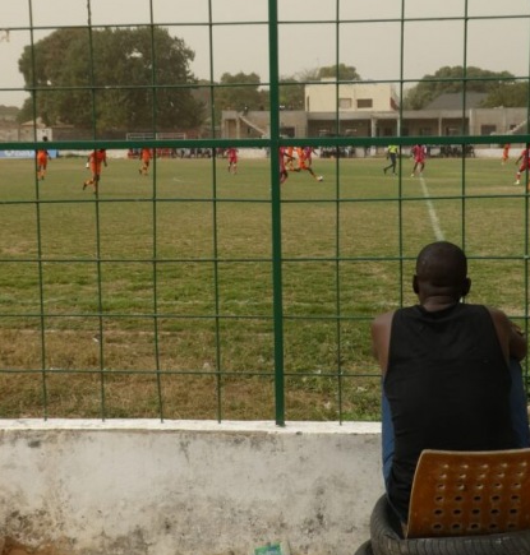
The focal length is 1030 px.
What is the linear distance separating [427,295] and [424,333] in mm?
170

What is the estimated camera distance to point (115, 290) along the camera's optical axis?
13.1 metres

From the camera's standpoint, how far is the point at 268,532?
4.92 m

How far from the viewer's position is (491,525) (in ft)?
12.3

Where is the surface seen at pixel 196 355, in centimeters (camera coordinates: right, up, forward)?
(-61, -69, 909)

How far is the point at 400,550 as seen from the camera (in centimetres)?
372

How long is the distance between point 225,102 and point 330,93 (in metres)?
0.52

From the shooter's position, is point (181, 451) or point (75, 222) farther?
point (75, 222)

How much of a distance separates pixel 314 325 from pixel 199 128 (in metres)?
5.00

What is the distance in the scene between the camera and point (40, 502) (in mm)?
5090

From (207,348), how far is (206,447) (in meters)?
4.34

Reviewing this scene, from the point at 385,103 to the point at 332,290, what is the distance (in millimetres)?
7602

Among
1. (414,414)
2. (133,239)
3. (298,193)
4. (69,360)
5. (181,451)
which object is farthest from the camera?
(298,193)

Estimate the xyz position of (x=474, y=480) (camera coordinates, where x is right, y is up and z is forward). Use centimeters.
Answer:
(75, -73, 364)

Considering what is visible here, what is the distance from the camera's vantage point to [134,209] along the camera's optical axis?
1018 inches

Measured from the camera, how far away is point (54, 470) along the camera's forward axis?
5.07m

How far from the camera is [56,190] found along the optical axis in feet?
113

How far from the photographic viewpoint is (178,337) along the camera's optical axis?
32.3 feet

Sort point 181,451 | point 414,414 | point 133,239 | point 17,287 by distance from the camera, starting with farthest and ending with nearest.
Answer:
point 133,239 → point 17,287 → point 181,451 → point 414,414

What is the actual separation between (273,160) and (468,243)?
13926mm

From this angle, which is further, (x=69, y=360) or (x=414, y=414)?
(x=69, y=360)

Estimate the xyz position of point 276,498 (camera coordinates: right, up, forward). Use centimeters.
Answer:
(5, -106, 490)

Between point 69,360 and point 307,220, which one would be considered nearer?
point 69,360
